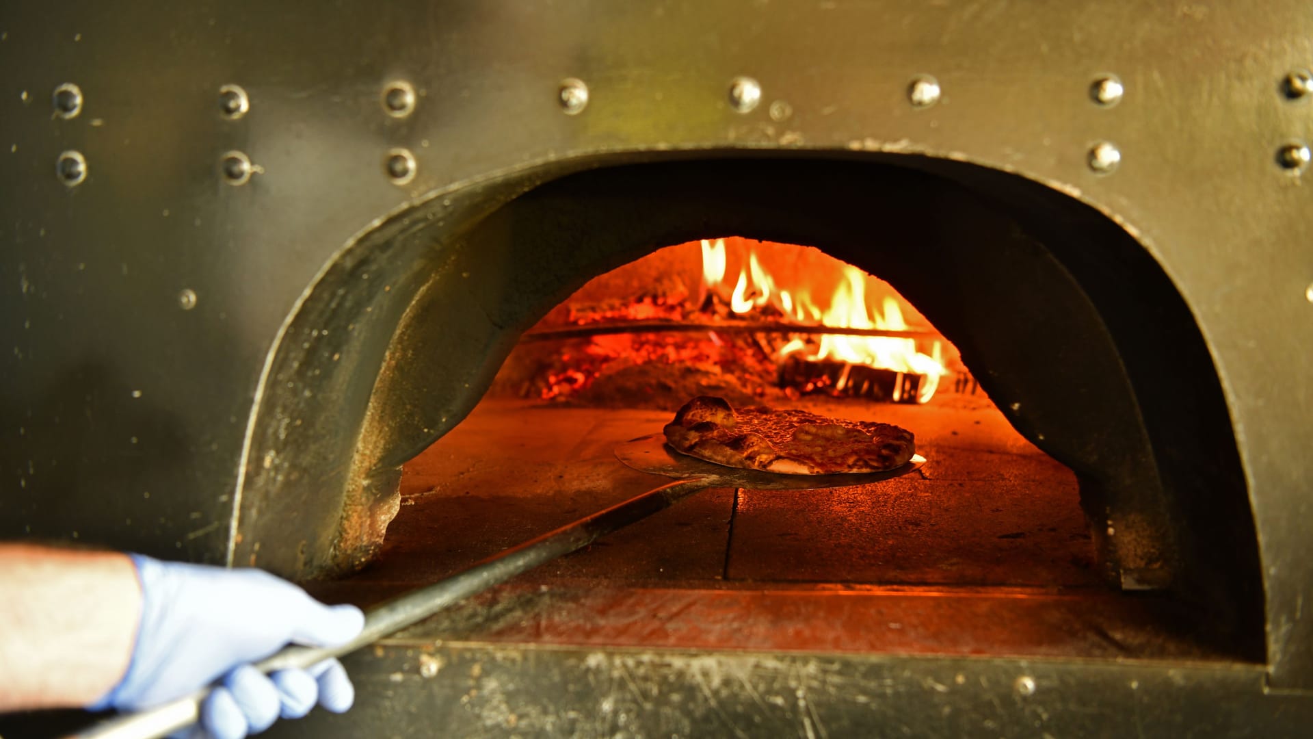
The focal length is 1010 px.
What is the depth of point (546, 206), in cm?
84.1
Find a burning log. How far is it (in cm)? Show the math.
Pixel: (851, 380)
Endpoints: (780, 371), (933, 391)
Size in the image = √((933 − 780)² + (391 − 371)²) = 154 px
True size ≈ 24.1 cm
Depth = focal length × true size / size in the image = 1010 × 24.1 / 154 = 158.1 cm
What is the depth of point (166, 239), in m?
0.671
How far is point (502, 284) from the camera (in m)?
0.852
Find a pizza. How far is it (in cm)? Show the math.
Pixel: (786, 438)
Endpoints: (667, 428), (914, 451)
Size in the image = √((914 − 667)² + (451 − 428)²) = 248 px
True size ≈ 28.5 cm
Depth = focal length × true size / size in the image = 1010 × 28.5 / 248 = 116.1 cm
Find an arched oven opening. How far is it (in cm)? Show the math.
Pixel: (911, 559)
Endpoints: (273, 386), (1234, 456)
Size in the image = √((1234 − 273)² + (456 − 386)²) = 964 px
True size ≈ 77.5 cm
Depth = focal length × true size / size in the image = 1010 × 77.5 / 964 = 81.2 cm
